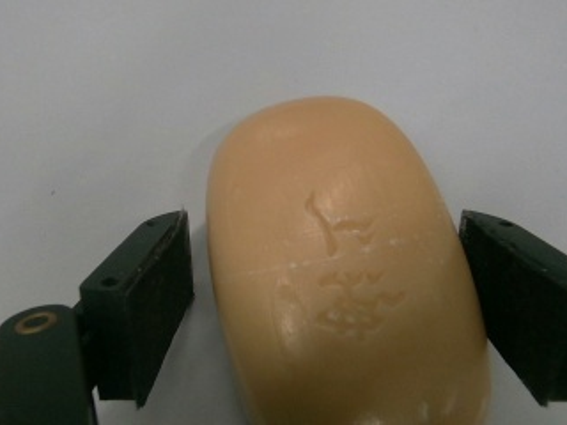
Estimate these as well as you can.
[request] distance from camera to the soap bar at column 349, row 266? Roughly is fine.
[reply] ~0.07 meters.
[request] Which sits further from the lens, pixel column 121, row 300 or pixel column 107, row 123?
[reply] Pixel column 107, row 123.
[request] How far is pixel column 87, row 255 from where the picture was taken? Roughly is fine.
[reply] ~0.10 meters.
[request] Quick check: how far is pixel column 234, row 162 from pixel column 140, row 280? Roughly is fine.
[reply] ~0.03 meters.
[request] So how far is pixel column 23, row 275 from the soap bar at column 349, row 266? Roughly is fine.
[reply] ~0.09 meters.
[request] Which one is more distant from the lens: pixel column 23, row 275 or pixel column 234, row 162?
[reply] Pixel column 23, row 275.
